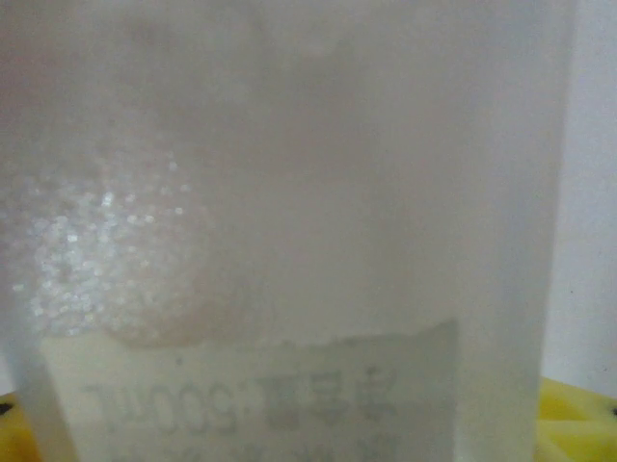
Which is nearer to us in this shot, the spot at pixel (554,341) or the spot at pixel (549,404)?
spot at pixel (549,404)
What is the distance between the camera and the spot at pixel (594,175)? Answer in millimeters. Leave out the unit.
85
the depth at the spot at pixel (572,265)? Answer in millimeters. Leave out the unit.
91
